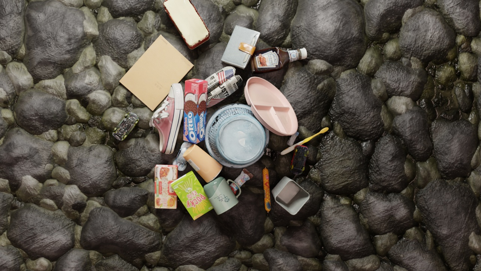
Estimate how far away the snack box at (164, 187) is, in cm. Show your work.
Edge pixels: (166, 164), (165, 208)
Physical size across the line of sight ~ 15.0 cm
Apparent size = sqrt((166 - 165)**2 + (208 - 164)**2) = 44 px
Focal length ~ 340 px
Depth = focal length * physical size / apparent size = 340 * 15.0 / 44 = 115.9 cm
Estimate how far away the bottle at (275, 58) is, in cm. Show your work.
Edge pixels: (250, 63), (307, 52)
Physical size across the line of sight ~ 19.6 cm
Apparent size = sqrt((307 - 250)**2 + (63 - 52)**2) = 58 px
Depth = focal length * physical size / apparent size = 340 * 19.6 / 58 = 114.9 cm
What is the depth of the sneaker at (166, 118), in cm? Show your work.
Edge pixels: (179, 83), (161, 152)
Physical size across the line of sight ~ 23.6 cm
Apparent size = sqrt((179 - 161)**2 + (152 - 83)**2) = 71 px
Depth = focal length * physical size / apparent size = 340 * 23.6 / 71 = 113.0 cm
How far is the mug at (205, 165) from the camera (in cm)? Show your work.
Edge pixels: (188, 147), (216, 176)
Physical size across the line of sight ~ 13.6 cm
Apparent size = sqrt((216 - 188)**2 + (176 - 147)**2) = 40 px
Depth = focal length * physical size / apparent size = 340 * 13.6 / 40 = 115.6 cm
